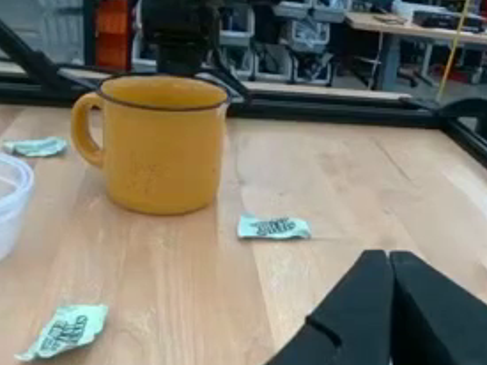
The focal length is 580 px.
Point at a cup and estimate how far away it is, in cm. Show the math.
Location: (158, 155)
Edges: (72, 136), (222, 151)
Size in pixels = √((222 − 72)² + (151 − 136)²) = 151 px
Real size ≈ 13.0 cm
Depth = focal length × real size / size in pixels = 580 × 13.0 / 151 = 49.9 cm
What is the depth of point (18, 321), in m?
0.335
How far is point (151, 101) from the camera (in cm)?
52.5
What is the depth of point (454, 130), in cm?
78.3
